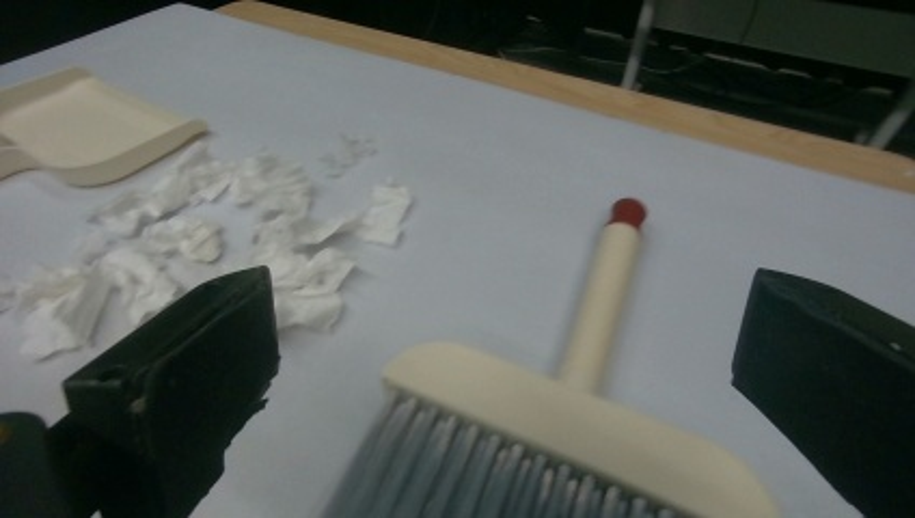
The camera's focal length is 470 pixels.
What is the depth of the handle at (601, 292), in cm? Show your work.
Real size ≈ 2.0 cm
Edges: (586, 288), (623, 299)
Size in the image = √((623 − 586)² + (299 − 288)²) = 39 px
Depth = focal length × real size ÷ size in the image = 470 × 2.0 ÷ 39 = 24.1 cm
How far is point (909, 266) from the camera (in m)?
0.281
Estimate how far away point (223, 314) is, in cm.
7.1
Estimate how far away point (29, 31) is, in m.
0.574
